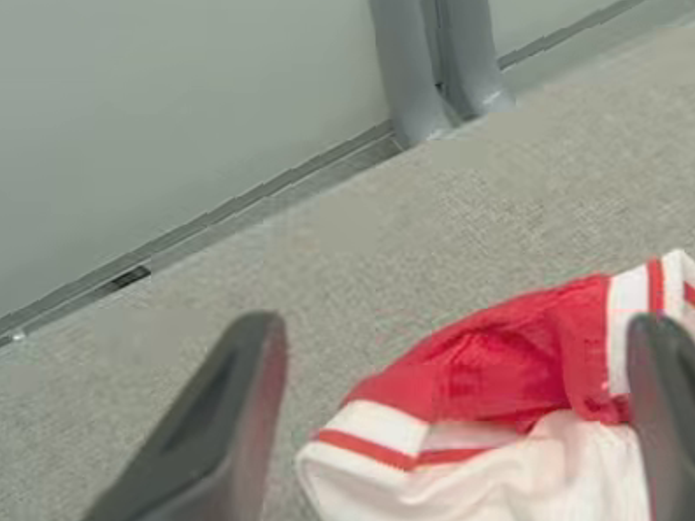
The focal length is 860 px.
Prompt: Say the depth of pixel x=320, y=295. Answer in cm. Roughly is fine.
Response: 27cm or so.

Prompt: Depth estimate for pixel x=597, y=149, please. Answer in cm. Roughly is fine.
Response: The camera is 30cm from pixel x=597, y=149.

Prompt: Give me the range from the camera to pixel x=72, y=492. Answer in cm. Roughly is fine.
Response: It's roughly 25cm from the lens.

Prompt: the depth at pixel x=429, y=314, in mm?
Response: That's 258mm.

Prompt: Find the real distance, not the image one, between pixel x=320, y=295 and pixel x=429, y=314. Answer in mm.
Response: I'd say 35mm.

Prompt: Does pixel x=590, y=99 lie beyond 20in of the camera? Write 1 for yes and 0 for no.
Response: 0

